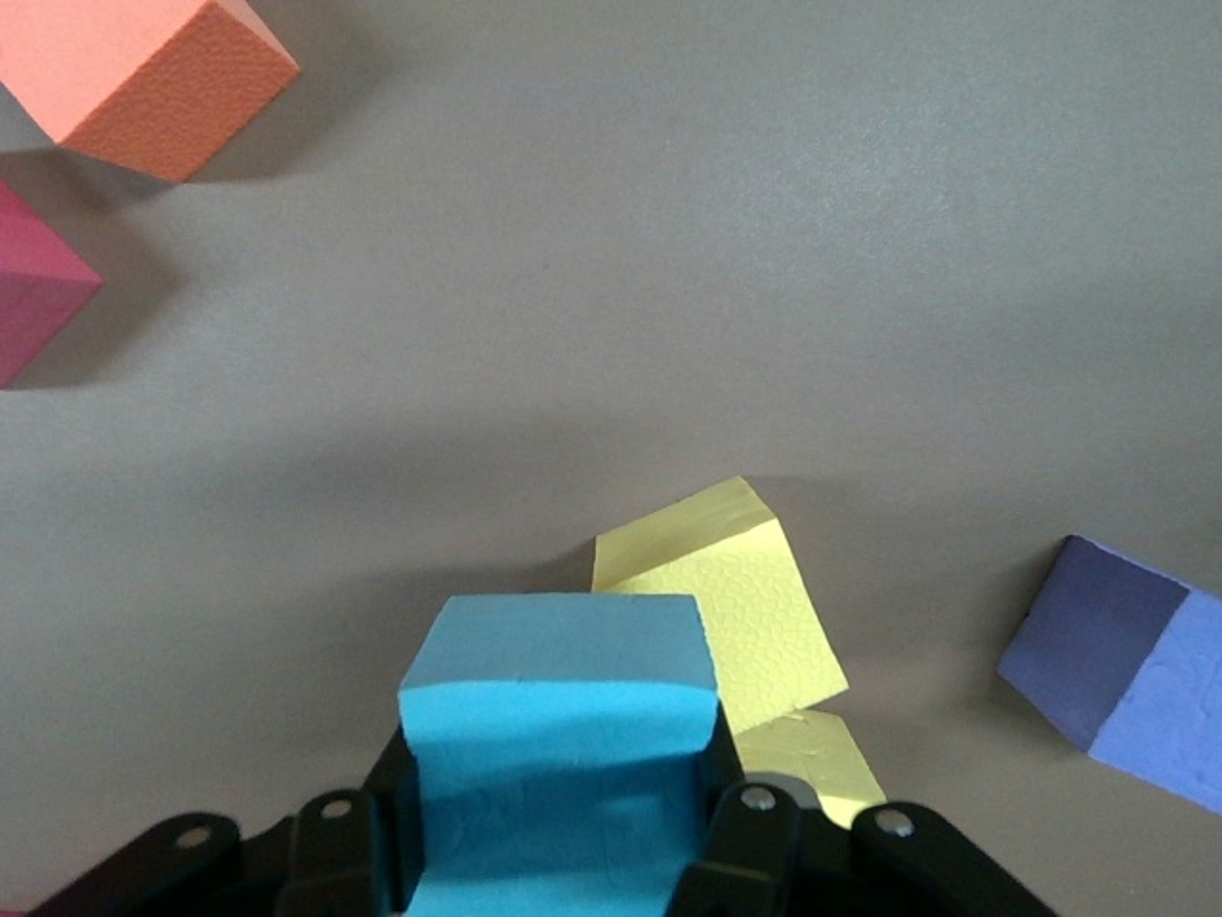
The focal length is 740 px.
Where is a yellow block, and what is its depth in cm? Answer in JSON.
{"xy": [715, 545], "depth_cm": 22.0}
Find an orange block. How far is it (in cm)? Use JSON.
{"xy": [138, 85], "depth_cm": 20.4}
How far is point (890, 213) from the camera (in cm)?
26.1
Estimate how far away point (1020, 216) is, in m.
0.26
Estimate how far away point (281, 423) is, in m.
0.28
